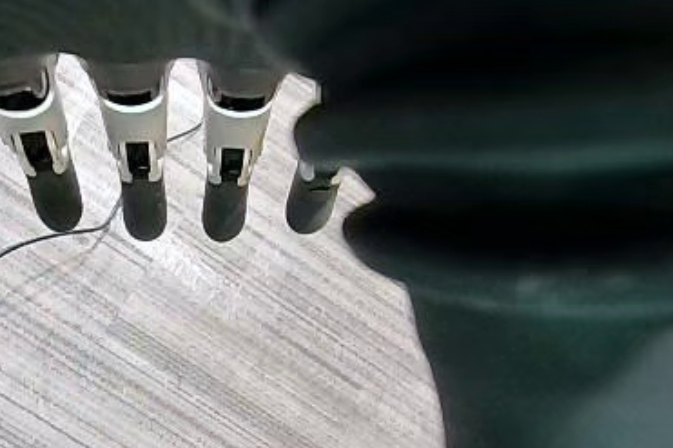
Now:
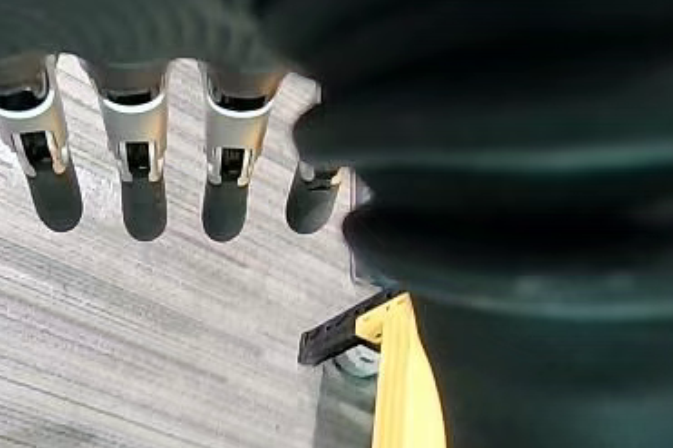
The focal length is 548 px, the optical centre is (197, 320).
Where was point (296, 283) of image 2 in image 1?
[411, 415]
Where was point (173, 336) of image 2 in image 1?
[275, 447]
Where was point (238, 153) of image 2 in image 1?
on the gripper
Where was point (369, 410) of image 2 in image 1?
out of view
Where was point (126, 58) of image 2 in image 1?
on the gripper
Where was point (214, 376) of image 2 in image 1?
out of view
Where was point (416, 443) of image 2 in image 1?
out of view
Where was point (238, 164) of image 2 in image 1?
on the gripper
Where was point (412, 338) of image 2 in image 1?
out of view
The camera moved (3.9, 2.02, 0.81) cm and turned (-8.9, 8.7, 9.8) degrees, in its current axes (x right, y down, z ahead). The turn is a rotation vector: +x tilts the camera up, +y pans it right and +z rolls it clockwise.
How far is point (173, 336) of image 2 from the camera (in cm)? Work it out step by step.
Same point in image 1: (275, 447)
Lens distortion: small
Without the rotation = (275, 447) rotated by (8.9, -8.7, -9.8) degrees = (203, 351)
Shift in x = 203 - 173 = 30 px
Pixels from centre = 203 - 197 = 6 px
Depth = (focal length * move right - pixels from centre * move ahead) / shift = (548 * 3.9 - 6 * 0.81) / 30 = (2137.2 - 4.86) / 30 = 2132.34 / 30 = 71.1 cm
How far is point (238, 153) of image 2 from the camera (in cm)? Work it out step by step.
Same point in image 1: it moves with the camera, so can't triangulate
Depth by eye ~ 15.5 cm
